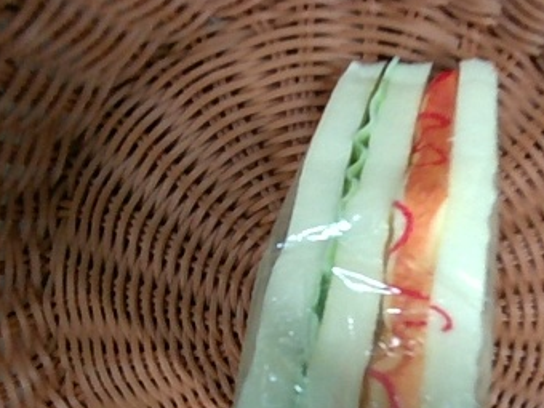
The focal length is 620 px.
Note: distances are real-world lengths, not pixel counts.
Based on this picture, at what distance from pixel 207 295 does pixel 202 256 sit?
0.014m

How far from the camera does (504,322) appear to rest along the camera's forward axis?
20.8 cm

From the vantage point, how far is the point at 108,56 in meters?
0.211

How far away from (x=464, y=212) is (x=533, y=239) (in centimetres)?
6.8

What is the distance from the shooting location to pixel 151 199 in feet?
0.745

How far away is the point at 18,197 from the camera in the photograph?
0.229 m

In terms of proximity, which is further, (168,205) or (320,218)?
(168,205)

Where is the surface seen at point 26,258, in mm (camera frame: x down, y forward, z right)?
(20, 236, -86)

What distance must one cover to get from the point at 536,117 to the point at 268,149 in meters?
0.090

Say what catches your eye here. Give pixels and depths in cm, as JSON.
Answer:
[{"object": "sandwich", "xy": [373, 368], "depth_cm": 12.7}, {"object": "basket weave", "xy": [58, 237], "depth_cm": 23.6}]

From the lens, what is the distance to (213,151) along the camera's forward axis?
0.717ft

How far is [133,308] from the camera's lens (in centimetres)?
23.4

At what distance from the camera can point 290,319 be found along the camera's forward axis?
0.450ft

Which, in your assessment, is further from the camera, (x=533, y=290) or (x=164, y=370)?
(x=164, y=370)

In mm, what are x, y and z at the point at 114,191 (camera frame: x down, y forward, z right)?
(-4, 231, -55)

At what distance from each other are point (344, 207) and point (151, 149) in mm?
95

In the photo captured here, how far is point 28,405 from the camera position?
0.776ft

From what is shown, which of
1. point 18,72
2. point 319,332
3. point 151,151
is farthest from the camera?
point 151,151
